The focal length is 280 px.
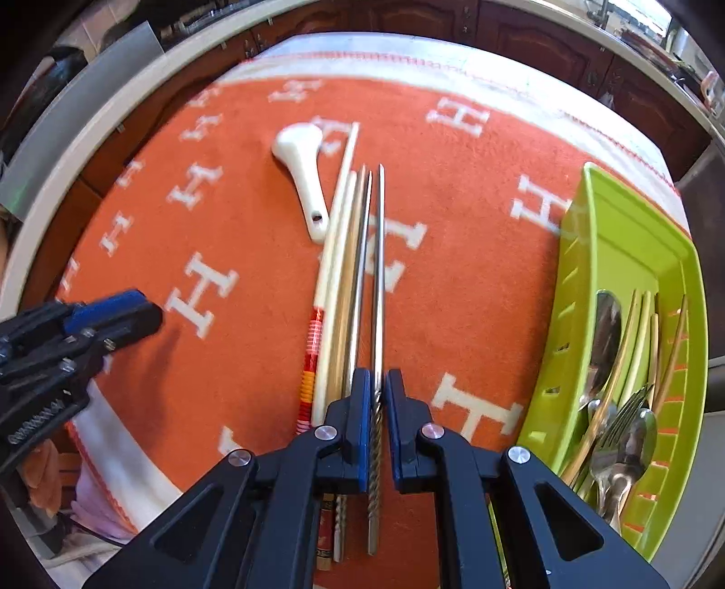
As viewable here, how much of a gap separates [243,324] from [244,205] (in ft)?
0.285

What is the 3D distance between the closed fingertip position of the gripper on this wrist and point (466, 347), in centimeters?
4.8

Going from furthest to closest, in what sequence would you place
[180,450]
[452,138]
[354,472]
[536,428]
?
[452,138] → [180,450] → [536,428] → [354,472]

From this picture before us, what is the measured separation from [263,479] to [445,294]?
117 mm

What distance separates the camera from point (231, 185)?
17.7 cm

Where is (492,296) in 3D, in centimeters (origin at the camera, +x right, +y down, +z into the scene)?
(6.2, -0.8, 13.8)

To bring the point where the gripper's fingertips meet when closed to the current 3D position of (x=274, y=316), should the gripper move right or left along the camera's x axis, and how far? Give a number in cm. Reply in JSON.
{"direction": "left", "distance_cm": 5.5}

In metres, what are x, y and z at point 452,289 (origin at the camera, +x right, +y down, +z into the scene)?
(0.040, -0.012, 0.141)

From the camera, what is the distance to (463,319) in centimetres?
13.6

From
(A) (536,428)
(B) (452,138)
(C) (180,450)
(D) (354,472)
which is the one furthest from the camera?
(B) (452,138)

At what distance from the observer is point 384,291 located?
14.3cm

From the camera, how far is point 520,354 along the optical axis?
0.422 ft

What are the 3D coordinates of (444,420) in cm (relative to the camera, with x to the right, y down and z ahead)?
(3.3, 5.1, 12.2)

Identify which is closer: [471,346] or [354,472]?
[354,472]

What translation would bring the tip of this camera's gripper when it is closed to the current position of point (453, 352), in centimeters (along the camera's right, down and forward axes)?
(3.7, -1.7, 0.2)

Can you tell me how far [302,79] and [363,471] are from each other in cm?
35.3

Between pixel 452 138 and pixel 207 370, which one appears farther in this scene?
pixel 452 138

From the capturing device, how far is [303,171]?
0.514 ft

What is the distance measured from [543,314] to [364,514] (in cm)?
13.9

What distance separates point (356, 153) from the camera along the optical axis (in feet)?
0.572

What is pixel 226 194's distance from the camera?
0.174m

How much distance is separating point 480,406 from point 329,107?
0.843 ft

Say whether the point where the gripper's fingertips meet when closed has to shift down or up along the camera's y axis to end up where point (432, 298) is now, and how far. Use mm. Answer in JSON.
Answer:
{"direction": "up", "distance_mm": 43}

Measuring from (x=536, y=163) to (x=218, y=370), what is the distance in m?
0.259

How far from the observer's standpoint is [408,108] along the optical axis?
189 mm

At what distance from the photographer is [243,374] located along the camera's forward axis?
0.135 m

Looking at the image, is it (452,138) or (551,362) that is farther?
(452,138)
